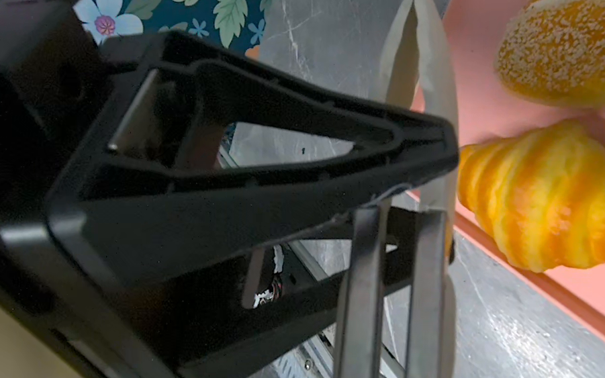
[request] Compute the depth of point (497, 351) in camera coordinates.
[reply] 0.287 metres.
[request] Compute the depth of point (512, 193) in camera coordinates.
[reply] 0.244 metres.
[request] Compute the depth of point (314, 110) in camera coordinates.
[reply] 0.123 metres.
[request] Compute the depth of point (105, 56) in camera coordinates.
[reply] 0.124 metres.
